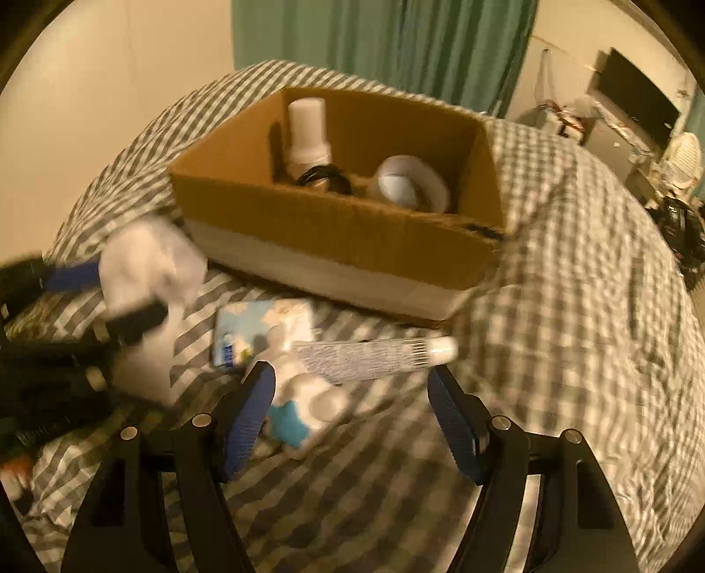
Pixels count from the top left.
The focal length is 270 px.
<question>Is the spot at pixel (282, 155) in excess of 400 mm from the lens?</question>
<answer>No.</answer>
<question>Is the spot at pixel (509, 302) in excess of 240 mm from the lens?</question>
<answer>No.</answer>
<question>Is the spot at pixel (398, 209) in excess of 80 mm from the lens?</question>
<answer>Yes.</answer>
<question>Is the spot at pixel (345, 144) in excess of 170 mm from the lens?</question>
<answer>Yes.</answer>
